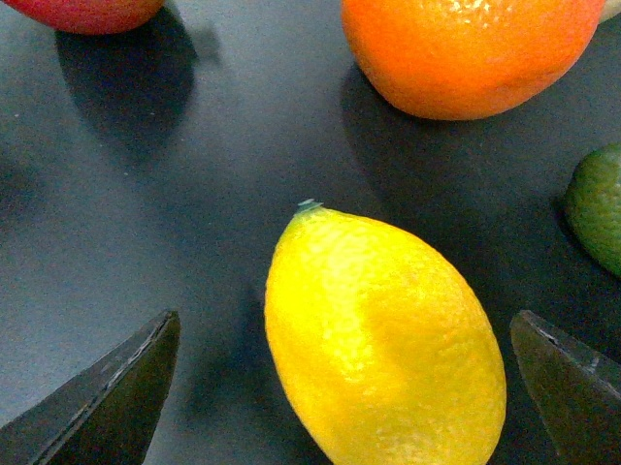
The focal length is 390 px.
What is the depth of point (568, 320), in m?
0.167
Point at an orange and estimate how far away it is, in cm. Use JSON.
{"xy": [466, 48], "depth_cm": 12.0}
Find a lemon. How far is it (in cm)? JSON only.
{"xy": [382, 339], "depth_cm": 8.8}
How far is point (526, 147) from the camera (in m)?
0.190
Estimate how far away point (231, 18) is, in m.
0.188
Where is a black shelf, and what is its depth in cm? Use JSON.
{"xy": [116, 194], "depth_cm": 15.7}
